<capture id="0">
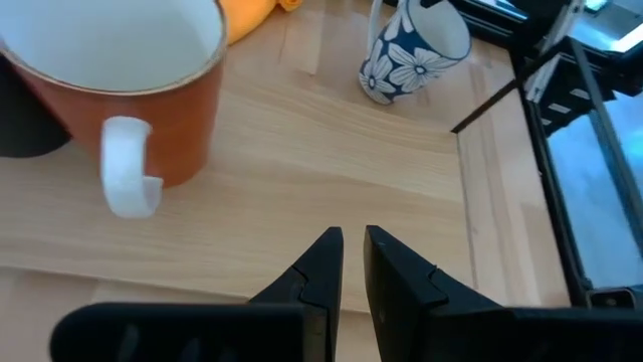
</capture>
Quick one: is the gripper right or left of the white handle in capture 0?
Right
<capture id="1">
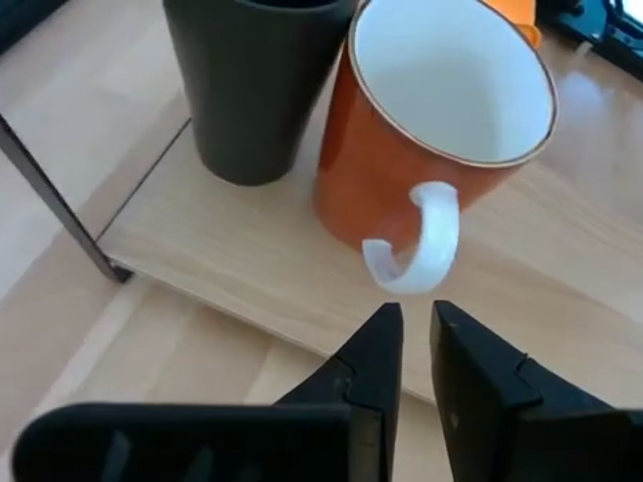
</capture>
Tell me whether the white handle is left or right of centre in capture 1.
Right
